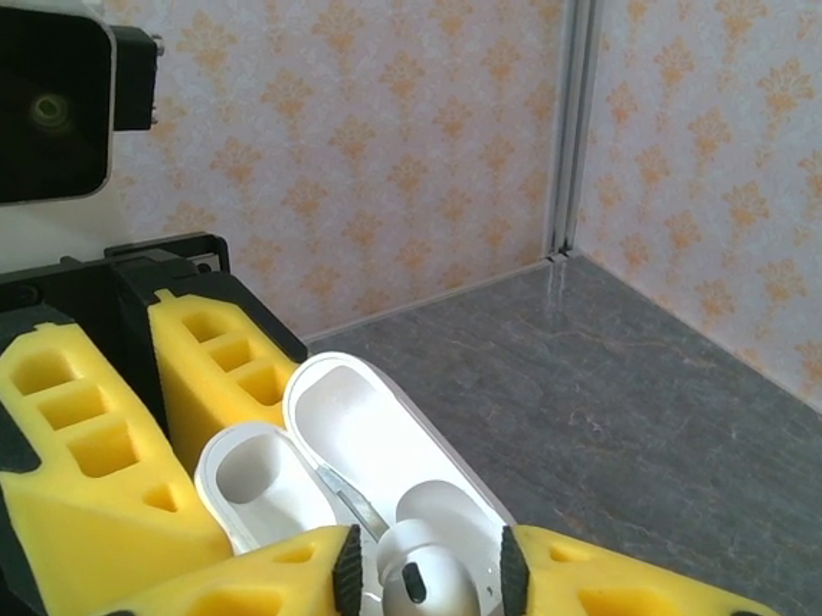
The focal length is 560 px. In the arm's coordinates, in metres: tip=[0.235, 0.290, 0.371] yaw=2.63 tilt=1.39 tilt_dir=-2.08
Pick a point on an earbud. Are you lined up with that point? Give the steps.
Earbud: at (423, 593)
Going straight down, the gripper lands at: (431, 552)
Offset right in the image ~ -0.002 m
Offset up in the image ~ -0.007 m
Image right, in the arm's axes = (cos(yaw), sin(yaw)) = (cos(2.63), sin(2.63)) = (-0.872, 0.490)
Image up, in the arm's axes = (-sin(yaw), cos(yaw)) = (-0.490, -0.872)
Move = offset right * image right + offset up * image up = -0.002 * (-0.872, 0.490) + (-0.007) * (-0.490, -0.872) = (0.005, 0.005) m
Target = tip + move = (0.235, 0.290) + (0.005, 0.005) = (0.240, 0.295) m
Length of the move = sqrt(0.005**2 + 0.005**2) = 0.007 m
Lined up (within 0.02 m)? 0.007 < 0.02, so yes
